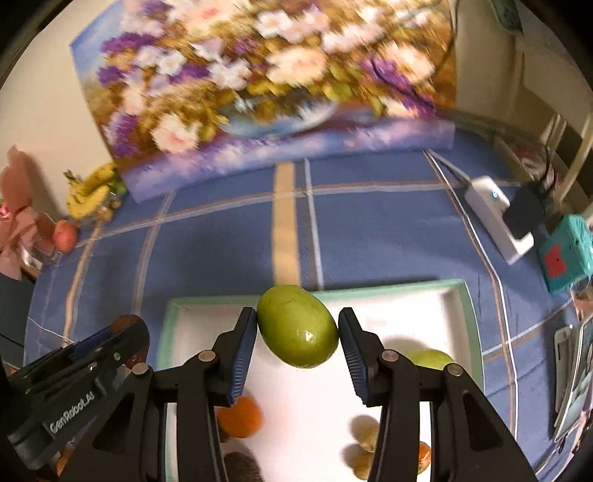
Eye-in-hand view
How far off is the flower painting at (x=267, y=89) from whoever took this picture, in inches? Estimated at 9.4 inches.
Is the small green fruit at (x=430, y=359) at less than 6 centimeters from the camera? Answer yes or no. no
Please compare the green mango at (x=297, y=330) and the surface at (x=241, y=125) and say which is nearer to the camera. Should be the green mango at (x=297, y=330).
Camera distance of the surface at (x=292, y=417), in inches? That's 6.3 inches.
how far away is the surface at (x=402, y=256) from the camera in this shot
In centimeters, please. It's about 21.4 centimeters away.
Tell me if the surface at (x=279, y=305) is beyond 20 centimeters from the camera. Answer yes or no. no
